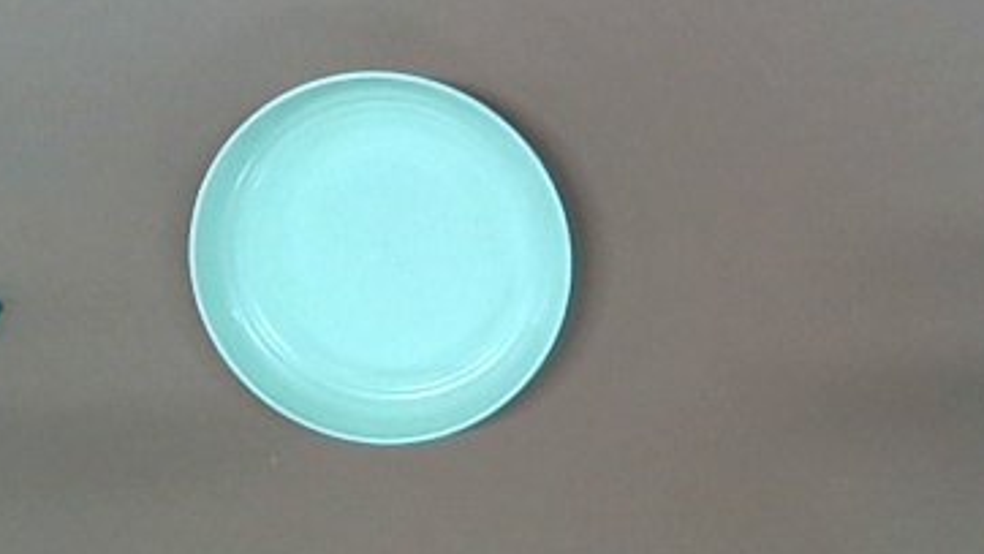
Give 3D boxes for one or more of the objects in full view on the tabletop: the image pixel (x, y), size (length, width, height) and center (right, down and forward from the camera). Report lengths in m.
1. turquoise plate: [384, 259], [0.194, 0.193, 0.020], [-0.057, -0.009, 0.569] m

